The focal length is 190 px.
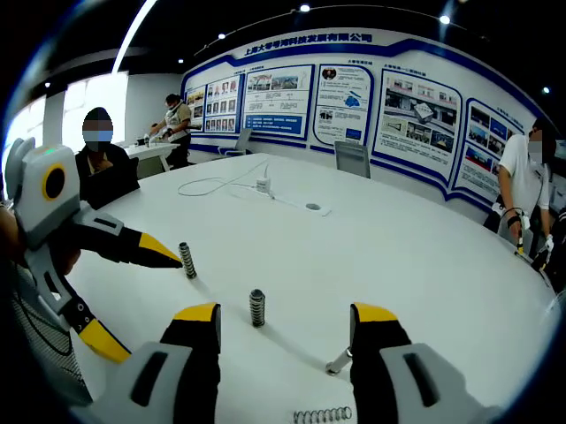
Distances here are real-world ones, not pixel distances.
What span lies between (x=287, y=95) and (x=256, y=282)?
254.6 cm

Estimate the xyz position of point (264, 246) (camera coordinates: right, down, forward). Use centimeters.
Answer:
(-3.9, 4.9, 33.0)

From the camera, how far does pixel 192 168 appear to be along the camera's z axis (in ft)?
2.615

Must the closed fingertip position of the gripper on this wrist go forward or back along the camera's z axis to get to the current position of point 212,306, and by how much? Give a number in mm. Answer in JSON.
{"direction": "back", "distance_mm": 31}

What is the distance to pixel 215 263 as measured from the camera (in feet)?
0.900

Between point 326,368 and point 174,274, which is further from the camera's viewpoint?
point 174,274

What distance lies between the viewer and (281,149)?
2.511 m

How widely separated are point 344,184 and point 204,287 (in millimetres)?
689

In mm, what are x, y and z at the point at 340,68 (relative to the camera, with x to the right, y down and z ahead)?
(643, -1772, 1586)

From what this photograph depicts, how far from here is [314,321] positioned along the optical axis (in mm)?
200

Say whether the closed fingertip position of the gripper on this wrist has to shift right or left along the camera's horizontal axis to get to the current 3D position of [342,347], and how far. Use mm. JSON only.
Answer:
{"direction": "right", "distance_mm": 60}

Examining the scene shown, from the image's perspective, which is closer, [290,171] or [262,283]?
[262,283]

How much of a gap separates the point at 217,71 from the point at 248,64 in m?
0.847

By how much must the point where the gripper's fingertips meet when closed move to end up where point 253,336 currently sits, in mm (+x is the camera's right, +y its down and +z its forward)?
(-41, 71, 50)

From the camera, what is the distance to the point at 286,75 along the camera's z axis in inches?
77.71

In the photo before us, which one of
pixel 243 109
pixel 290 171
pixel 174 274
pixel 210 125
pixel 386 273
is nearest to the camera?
pixel 174 274

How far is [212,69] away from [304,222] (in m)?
3.946

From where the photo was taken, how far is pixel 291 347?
0.550ft

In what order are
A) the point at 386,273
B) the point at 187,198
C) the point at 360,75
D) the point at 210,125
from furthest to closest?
the point at 210,125, the point at 360,75, the point at 187,198, the point at 386,273

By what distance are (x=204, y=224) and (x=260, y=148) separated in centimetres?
258.7

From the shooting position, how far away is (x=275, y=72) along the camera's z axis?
80.20 inches

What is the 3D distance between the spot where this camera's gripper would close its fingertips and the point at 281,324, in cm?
9.5

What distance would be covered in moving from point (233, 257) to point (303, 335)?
0.170 meters

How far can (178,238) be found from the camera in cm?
31.6

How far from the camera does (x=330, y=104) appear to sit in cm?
187.6

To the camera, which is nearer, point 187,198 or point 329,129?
point 187,198

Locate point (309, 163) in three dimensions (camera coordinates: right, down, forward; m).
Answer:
(0.135, -0.326, 1.068)
